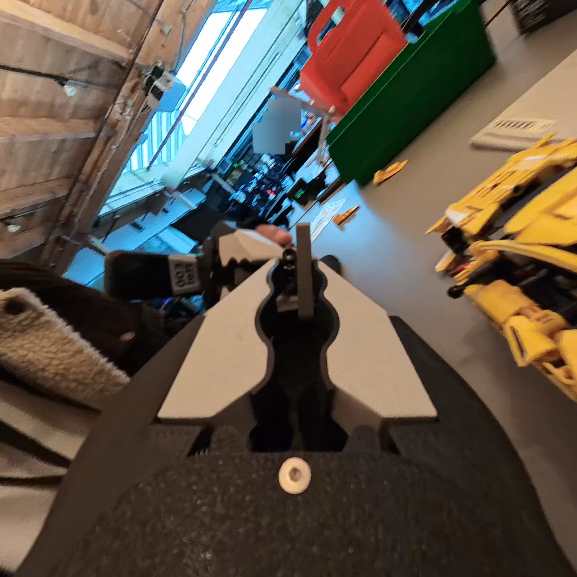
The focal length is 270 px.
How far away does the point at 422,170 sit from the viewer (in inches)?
14.57

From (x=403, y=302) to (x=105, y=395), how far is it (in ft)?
1.02

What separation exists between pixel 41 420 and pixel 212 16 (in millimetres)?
6679

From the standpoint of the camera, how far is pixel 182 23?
13.400 feet

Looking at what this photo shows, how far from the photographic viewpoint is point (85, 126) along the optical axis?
417.8 cm

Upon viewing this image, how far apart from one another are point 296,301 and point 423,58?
0.46 m

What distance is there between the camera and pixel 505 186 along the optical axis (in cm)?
16.8

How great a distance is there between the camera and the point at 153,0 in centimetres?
389.6

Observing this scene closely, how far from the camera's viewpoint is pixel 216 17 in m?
4.83

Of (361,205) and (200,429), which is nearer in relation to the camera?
(200,429)

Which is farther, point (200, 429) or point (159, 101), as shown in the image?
point (159, 101)

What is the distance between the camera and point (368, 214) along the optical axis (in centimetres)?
42.4

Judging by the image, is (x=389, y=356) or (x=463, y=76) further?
(x=463, y=76)

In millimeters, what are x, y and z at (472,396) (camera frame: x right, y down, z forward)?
(47, 28, 65)

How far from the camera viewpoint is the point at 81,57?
11.755 feet

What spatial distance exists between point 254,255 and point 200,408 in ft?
0.39

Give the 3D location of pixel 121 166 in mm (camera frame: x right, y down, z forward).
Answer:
(-2881, -2102, 4814)
